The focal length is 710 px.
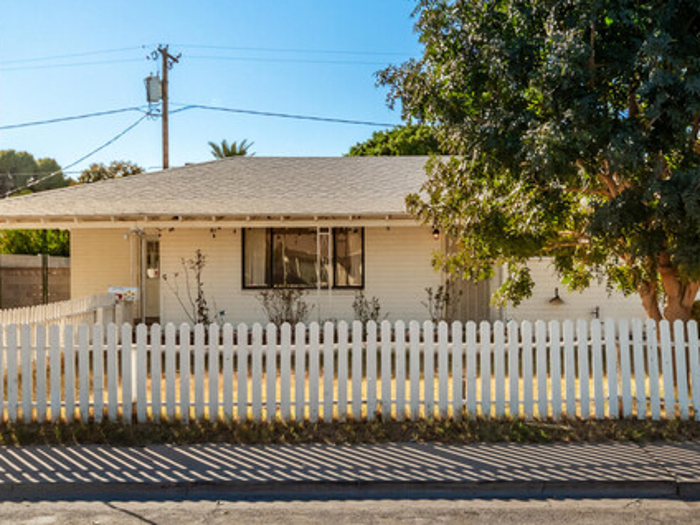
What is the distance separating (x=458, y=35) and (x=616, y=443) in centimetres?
528

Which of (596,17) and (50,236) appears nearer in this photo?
(596,17)

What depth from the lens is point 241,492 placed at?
6184 millimetres

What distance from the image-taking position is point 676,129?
7500mm

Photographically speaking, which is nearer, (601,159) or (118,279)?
(601,159)

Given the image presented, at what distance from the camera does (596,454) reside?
677cm

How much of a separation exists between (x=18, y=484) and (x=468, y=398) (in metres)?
4.52

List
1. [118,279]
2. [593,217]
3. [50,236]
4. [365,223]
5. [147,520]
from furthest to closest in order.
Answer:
[50,236]
[118,279]
[365,223]
[593,217]
[147,520]

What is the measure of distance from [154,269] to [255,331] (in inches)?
396

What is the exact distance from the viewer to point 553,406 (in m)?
7.90

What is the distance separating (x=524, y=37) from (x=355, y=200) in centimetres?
742

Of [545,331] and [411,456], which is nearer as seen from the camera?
[411,456]

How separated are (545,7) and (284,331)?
4774 millimetres

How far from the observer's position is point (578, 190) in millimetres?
9457

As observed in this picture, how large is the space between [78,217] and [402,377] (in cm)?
943

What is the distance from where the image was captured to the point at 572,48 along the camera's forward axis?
24.6 feet

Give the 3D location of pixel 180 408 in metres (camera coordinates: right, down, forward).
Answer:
(-1.89, 1.64, 8.19)

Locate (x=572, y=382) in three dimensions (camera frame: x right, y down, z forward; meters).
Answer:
(2.49, 1.34, 7.81)

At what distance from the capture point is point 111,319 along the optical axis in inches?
576

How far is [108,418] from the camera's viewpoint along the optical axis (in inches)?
324

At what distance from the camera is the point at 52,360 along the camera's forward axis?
26.8 ft

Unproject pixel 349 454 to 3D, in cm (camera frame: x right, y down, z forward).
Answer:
(0, 189, 703)

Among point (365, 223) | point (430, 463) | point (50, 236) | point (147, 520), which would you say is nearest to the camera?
point (147, 520)
